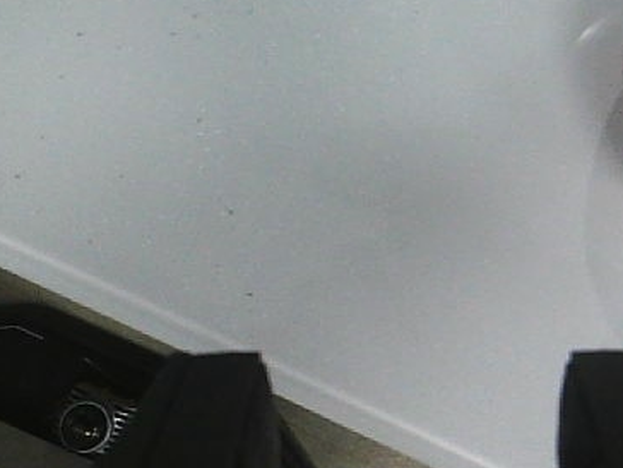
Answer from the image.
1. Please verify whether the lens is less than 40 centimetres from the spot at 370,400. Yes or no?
Yes
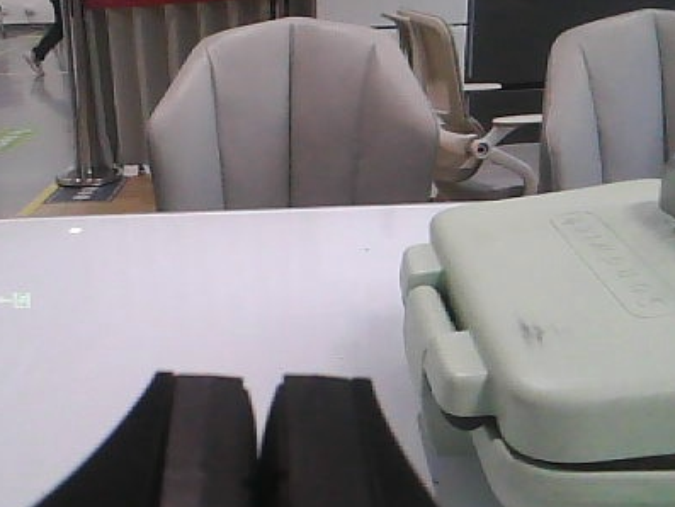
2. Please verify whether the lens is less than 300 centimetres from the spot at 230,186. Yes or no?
Yes
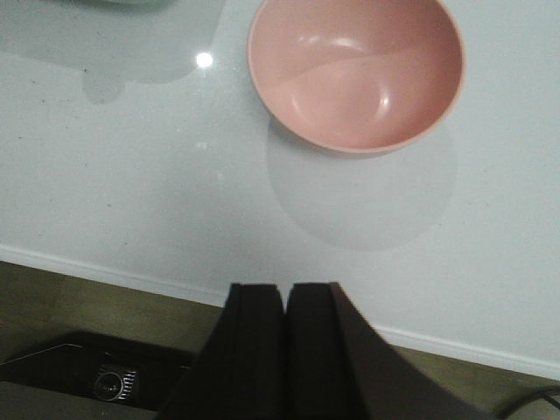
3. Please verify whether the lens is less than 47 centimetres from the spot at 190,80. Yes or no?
Yes
